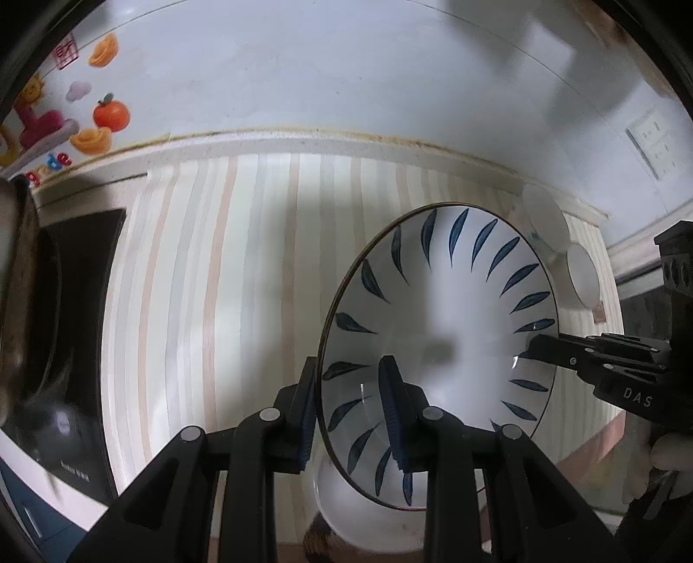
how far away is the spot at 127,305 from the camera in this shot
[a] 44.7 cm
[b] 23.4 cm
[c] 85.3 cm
b
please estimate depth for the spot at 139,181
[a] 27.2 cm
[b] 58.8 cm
a
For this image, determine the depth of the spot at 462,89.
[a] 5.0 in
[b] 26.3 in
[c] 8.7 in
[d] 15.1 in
c
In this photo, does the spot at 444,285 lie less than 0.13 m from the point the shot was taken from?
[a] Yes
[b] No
b
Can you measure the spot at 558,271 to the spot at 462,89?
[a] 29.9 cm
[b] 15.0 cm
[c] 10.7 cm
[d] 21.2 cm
a
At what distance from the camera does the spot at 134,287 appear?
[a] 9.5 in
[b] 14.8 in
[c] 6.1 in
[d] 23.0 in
a
